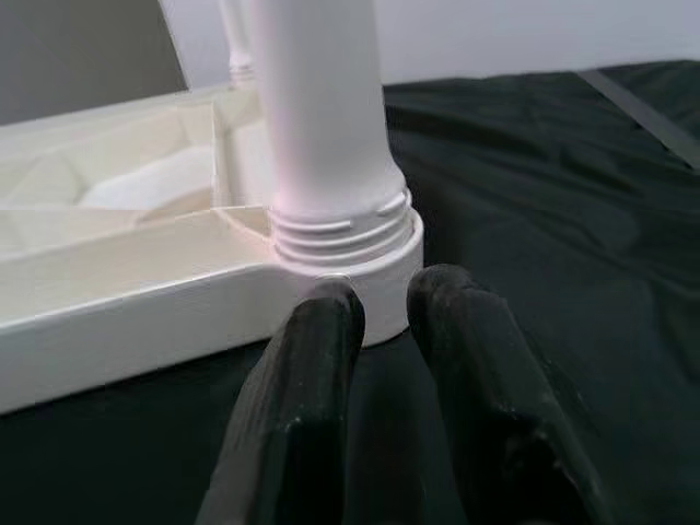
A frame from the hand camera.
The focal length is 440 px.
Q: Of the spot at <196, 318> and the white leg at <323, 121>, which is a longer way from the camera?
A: the spot at <196, 318>
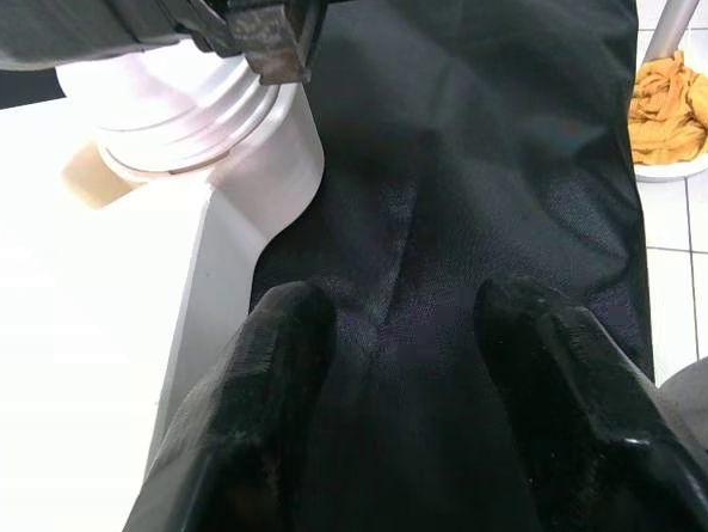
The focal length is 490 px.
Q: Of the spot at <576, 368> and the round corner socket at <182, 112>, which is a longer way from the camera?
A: the round corner socket at <182, 112>
